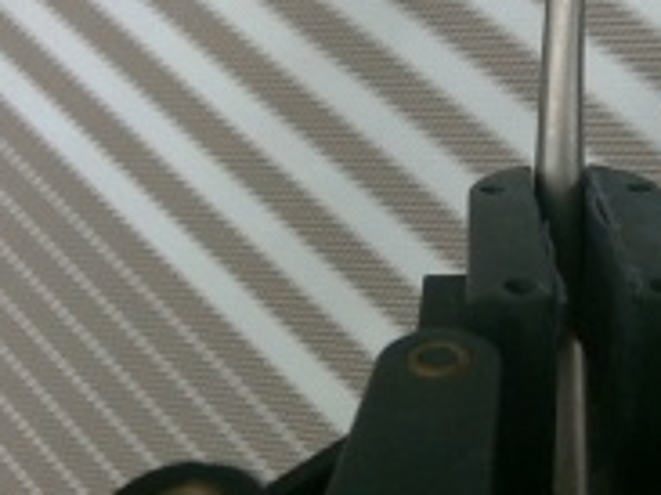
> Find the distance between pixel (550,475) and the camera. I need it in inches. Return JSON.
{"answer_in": 3.0}
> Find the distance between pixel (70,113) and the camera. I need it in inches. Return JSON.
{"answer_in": 10.6}
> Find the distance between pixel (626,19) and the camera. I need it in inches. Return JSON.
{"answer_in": 7.2}
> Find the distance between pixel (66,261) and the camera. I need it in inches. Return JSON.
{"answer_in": 10.7}
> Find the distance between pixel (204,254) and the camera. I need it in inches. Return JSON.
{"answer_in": 9.7}
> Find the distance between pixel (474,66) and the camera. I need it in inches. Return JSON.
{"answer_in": 8.0}
